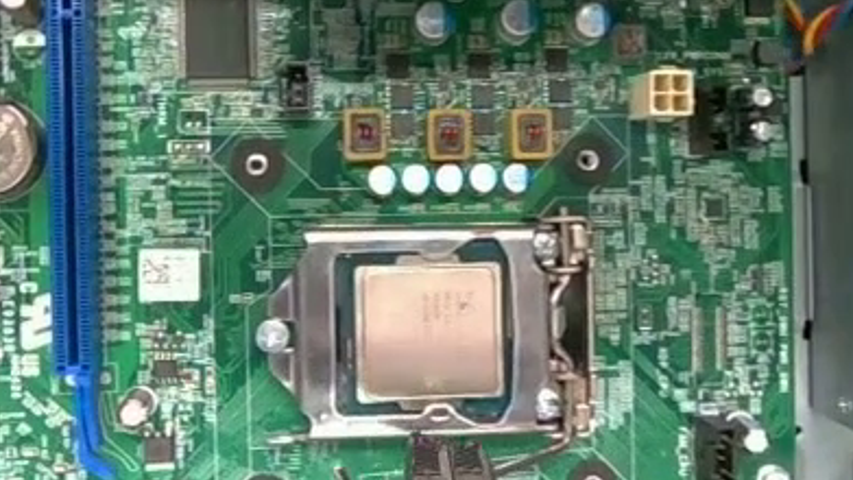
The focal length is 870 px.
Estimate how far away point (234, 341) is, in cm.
19.2
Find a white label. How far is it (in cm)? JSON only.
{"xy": [166, 273], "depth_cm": 19.0}
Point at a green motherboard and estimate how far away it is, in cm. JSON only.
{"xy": [439, 46], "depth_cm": 19.6}
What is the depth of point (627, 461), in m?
0.200
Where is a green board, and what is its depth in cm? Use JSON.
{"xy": [690, 230], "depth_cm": 20.1}
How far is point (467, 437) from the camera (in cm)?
19.4
